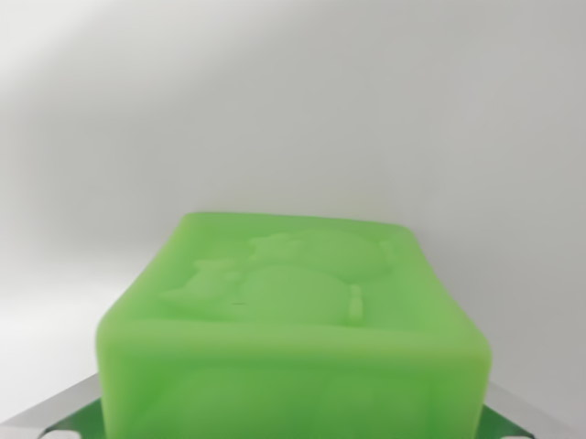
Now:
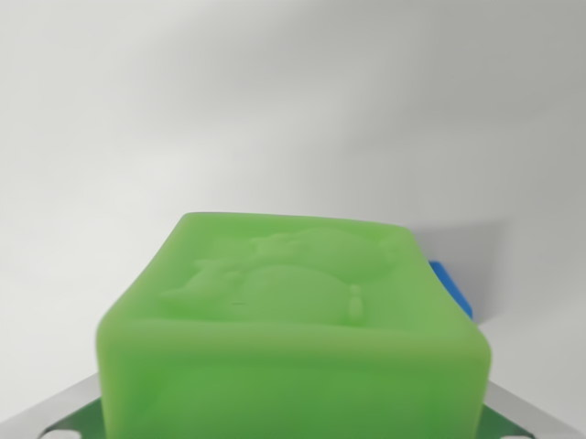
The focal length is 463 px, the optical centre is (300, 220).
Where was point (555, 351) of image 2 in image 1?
out of view
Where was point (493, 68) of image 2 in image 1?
out of view
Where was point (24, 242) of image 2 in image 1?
out of view
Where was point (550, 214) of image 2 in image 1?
out of view
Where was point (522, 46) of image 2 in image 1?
out of view
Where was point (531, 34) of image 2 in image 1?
out of view
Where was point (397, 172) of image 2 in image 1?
out of view
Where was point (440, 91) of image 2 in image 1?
out of view
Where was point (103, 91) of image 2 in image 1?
hidden
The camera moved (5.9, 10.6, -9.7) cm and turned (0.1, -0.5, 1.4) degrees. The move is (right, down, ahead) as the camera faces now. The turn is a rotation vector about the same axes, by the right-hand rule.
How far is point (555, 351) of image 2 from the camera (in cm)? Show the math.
In image 1: out of view, so can't triangulate
Depth by eye ≈ 26.2 cm
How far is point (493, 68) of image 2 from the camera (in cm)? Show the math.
In image 1: out of view, so can't triangulate
Depth by eye ≈ 21.8 cm
